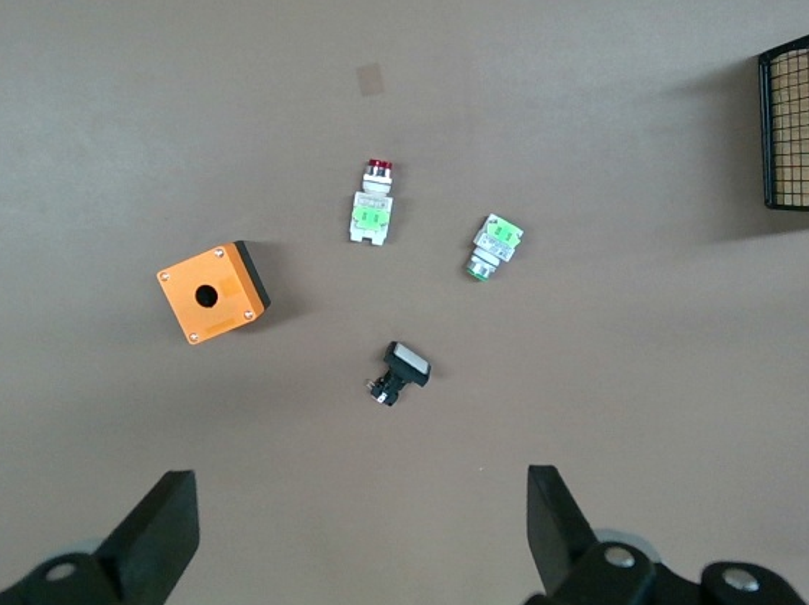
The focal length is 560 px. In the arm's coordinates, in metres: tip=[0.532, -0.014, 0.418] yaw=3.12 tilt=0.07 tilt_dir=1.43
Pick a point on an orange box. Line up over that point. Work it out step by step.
Orange box: pixel (215, 291)
Spot straight below the gripper: (395, 263)
Gap right in the image ≈ -0.172 m
Gap up in the image ≈ -0.016 m
Image right, in the arm's axes = (cos(yaw), sin(yaw)) = (cos(3.12), sin(3.12)) = (-1.000, 0.022)
Image up, in the arm's axes = (-sin(yaw), cos(yaw)) = (-0.022, -1.000)
Move = gap right × image right + gap up × image up = -0.172 × (-1.000, 0.022) + (-0.016) × (-0.022, -1.000) = (0.172, 0.012) m
Goal = tip + move = (0.532, -0.014) + (0.172, 0.012) = (0.704, -0.002) m
Distance to move = √(0.172² + 0.012²) = 0.172 m
Lined up before moving (within 0.02 m)? 0.172 ≥ 0.02, so no
